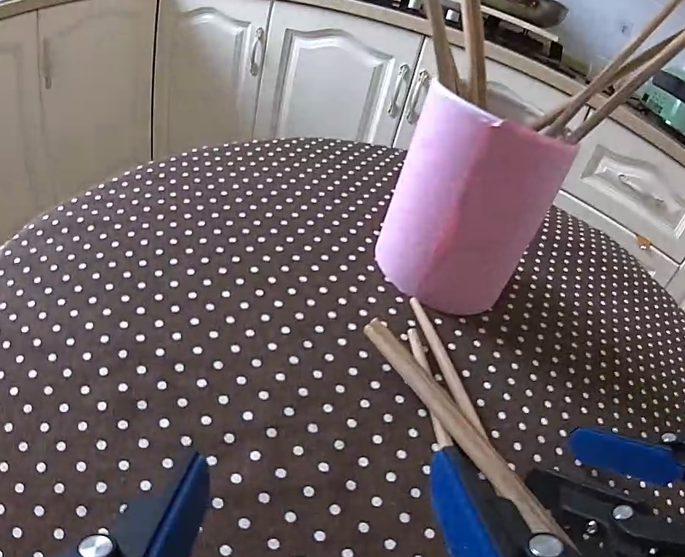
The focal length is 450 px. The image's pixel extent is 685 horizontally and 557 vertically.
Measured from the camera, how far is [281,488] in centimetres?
13.8

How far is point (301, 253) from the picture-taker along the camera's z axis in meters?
0.24

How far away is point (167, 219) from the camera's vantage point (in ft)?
0.78

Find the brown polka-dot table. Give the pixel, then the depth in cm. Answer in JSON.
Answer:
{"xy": [184, 367], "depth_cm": 16.6}

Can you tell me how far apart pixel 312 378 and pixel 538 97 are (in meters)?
0.91

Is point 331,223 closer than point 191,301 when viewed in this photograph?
No

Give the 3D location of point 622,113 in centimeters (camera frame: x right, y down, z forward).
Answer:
(59.6, -37.4, 77.5)

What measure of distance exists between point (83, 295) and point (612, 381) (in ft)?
0.94

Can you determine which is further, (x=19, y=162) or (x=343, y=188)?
(x=19, y=162)

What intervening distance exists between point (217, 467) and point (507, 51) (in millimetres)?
963

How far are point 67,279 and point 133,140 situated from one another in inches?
50.73

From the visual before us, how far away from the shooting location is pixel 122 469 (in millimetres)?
128

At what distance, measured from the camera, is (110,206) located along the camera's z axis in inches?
9.31

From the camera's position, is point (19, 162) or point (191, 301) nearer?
point (191, 301)

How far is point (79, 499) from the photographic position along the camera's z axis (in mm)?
115

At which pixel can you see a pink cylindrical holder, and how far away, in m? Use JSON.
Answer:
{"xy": [467, 199], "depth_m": 0.194}

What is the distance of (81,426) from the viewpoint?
13.6 centimetres

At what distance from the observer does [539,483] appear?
148mm

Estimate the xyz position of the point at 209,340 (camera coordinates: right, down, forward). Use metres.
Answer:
(-0.055, 0.025, 0.180)
